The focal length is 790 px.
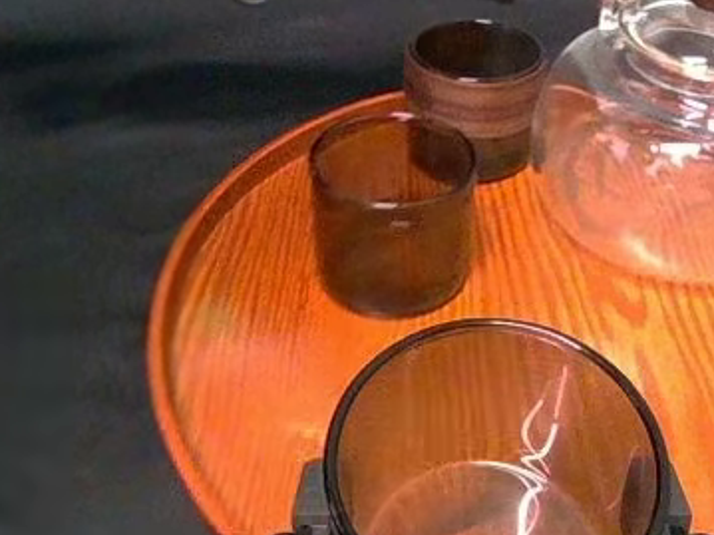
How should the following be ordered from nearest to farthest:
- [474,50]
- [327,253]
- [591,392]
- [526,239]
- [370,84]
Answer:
[591,392] < [327,253] < [526,239] < [474,50] < [370,84]

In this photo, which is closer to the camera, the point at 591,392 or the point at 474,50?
the point at 591,392

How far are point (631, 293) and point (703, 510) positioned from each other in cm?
10.6

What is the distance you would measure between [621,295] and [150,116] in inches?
11.28

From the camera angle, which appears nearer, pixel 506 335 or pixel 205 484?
pixel 506 335

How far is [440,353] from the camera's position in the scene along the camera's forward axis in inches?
7.25

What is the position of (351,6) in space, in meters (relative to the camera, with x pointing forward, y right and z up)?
(0.573, -0.004, 0.190)

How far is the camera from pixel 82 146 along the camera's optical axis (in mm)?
444

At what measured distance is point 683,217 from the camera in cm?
30.5

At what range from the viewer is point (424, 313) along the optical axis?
32.6cm

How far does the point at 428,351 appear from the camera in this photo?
0.601 ft

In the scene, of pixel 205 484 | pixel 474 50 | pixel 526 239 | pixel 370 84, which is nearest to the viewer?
pixel 205 484

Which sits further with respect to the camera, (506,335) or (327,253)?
(327,253)

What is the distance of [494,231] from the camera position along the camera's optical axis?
36.6 centimetres

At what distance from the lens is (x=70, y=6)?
0.59 meters

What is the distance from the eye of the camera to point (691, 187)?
299 mm

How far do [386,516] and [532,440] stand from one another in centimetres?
4.0

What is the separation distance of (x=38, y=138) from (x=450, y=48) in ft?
0.76

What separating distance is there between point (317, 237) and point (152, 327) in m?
0.07

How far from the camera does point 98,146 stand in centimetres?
44.3

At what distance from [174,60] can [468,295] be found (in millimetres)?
285

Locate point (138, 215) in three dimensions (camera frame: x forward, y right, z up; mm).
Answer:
(394, -104, 25)

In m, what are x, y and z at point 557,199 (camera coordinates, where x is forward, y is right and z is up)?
(0.345, 0.090, 0.030)
